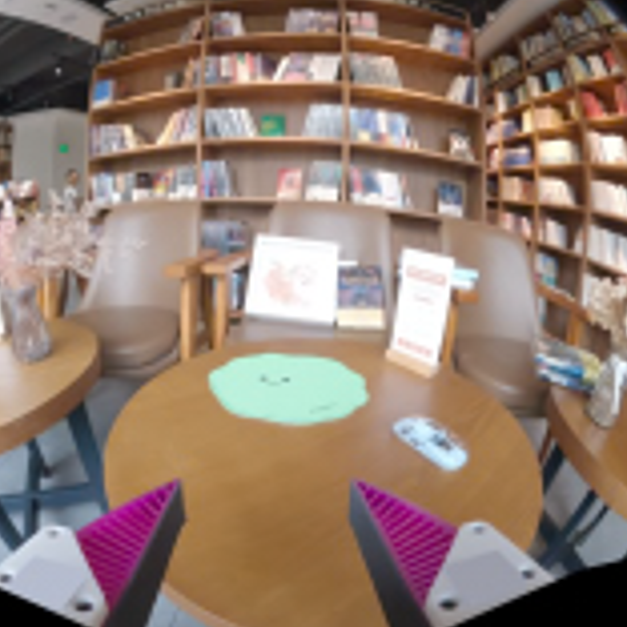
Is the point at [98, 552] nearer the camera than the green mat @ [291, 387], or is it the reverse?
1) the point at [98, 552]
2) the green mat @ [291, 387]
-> 1) the point at [98, 552]
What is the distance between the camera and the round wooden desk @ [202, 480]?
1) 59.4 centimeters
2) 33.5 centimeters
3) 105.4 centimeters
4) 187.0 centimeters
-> 2) 33.5 centimeters
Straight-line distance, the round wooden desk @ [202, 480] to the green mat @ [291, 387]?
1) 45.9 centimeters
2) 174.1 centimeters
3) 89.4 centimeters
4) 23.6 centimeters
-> 4) 23.6 centimeters
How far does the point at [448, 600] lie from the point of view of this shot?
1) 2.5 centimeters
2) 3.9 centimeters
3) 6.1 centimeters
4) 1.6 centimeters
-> 3) 6.1 centimeters
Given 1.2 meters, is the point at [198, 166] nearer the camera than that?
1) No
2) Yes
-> 1) No
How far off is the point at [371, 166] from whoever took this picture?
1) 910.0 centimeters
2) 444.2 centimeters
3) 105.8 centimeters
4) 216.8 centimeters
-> 4) 216.8 centimeters
